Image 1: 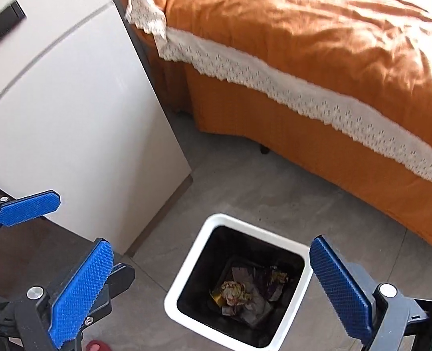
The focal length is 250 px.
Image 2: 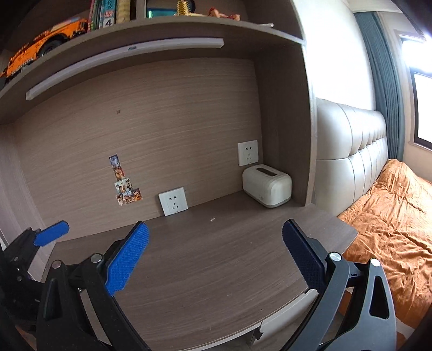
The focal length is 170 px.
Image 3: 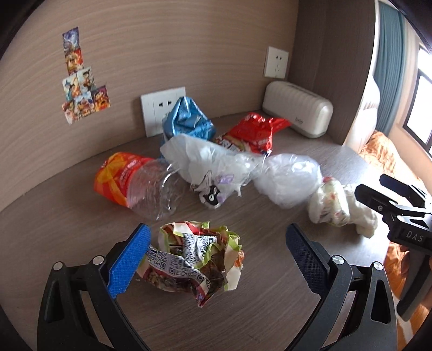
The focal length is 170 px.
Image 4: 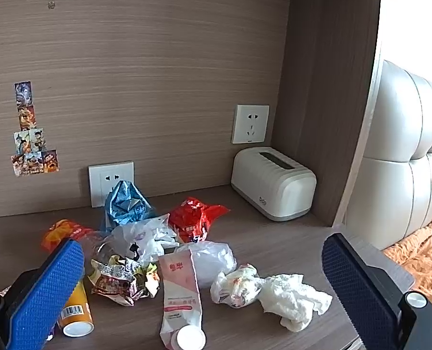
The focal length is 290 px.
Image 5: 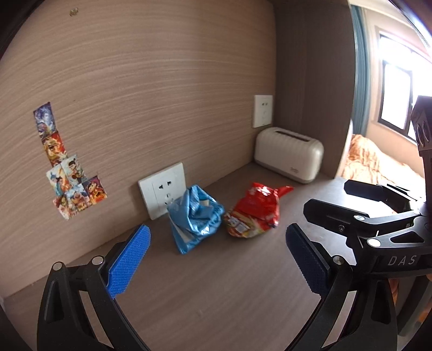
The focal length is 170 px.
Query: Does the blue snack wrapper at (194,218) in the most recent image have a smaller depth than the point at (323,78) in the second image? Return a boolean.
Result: True
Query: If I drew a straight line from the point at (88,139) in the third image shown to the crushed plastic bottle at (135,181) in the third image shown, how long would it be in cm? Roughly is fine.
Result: Roughly 17 cm.
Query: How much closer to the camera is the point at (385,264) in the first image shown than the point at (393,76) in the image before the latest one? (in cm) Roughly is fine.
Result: 9 cm.
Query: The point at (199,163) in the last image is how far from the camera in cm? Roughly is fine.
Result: Roughly 32 cm.
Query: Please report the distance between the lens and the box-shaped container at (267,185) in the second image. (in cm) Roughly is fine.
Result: Roughly 48 cm.
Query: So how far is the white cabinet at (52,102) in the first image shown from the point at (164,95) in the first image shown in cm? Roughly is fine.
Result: Roughly 52 cm.
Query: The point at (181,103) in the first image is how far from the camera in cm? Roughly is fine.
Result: Roughly 79 cm.
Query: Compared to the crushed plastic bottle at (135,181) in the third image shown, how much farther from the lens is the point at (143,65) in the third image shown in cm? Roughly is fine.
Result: Roughly 4 cm.
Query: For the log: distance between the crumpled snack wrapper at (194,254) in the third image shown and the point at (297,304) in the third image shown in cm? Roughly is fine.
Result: Roughly 12 cm.
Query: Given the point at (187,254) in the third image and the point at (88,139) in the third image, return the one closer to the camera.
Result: The point at (187,254) in the third image.
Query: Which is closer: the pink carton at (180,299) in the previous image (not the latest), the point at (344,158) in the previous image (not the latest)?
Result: The pink carton at (180,299) in the previous image (not the latest).
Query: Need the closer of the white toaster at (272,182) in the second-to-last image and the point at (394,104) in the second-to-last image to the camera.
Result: The white toaster at (272,182) in the second-to-last image.
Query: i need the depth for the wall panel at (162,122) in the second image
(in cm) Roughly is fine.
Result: Roughly 45 cm.
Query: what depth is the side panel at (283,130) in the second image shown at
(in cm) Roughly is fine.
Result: Roughly 48 cm.
